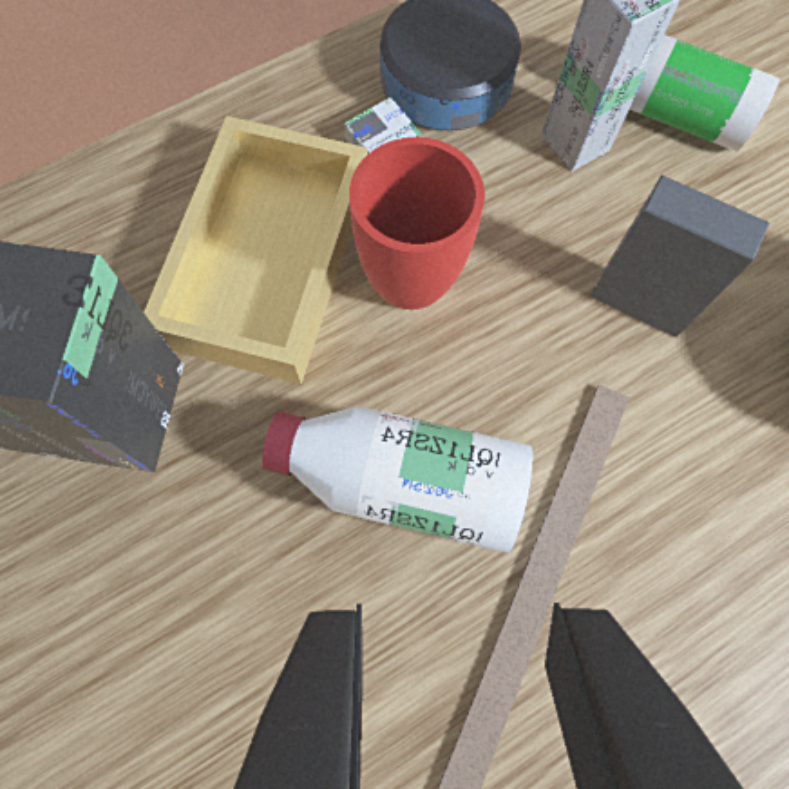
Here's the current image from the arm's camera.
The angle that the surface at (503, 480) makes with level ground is 2 deg.
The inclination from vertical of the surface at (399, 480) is 68 deg.
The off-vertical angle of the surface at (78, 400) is 0 deg.
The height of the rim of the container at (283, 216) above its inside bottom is 2 centimetres.
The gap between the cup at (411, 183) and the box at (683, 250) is 7 centimetres.
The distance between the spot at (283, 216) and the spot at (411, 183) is 9 centimetres.
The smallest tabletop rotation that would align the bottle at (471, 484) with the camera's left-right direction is 13 deg.
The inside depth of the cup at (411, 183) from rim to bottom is 8 centimetres.
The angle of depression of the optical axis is 71 deg.
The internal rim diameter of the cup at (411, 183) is 6 centimetres.
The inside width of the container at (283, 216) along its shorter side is 7 centimetres.
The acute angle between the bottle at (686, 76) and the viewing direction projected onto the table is 65 deg.
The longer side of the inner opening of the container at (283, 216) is 12 centimetres.
